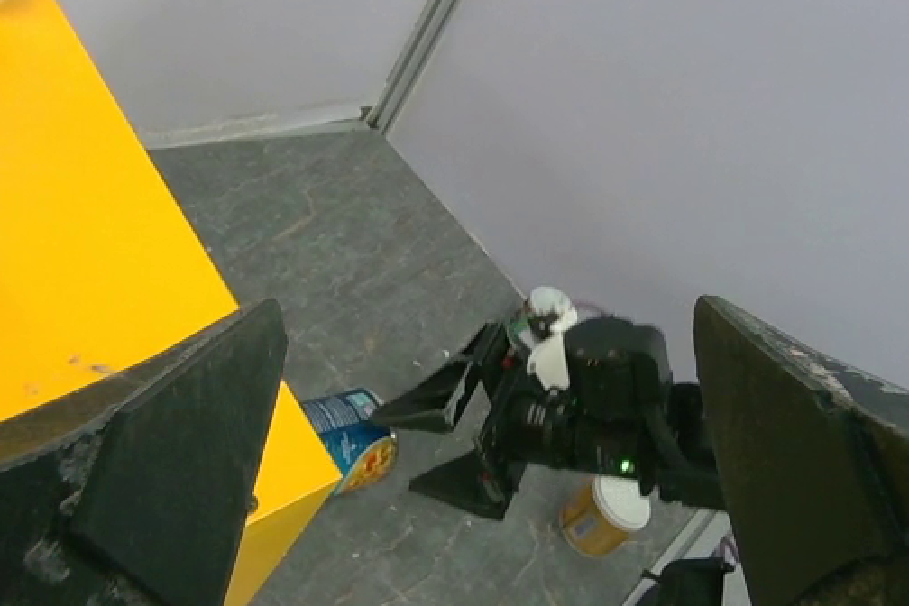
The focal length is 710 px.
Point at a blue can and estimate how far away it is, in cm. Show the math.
Position in the image: (363, 448)
Edge pixels: (338, 393), (370, 481)
Size in the image = √((370 - 338)² + (481 - 393)²) = 94 px
Real size ≈ 8.0 cm
Distance = focal length · real size / size in the image = 710 · 8.0 / 94 = 60.4 cm
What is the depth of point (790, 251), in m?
0.801
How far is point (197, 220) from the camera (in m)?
0.776
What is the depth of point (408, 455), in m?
0.698
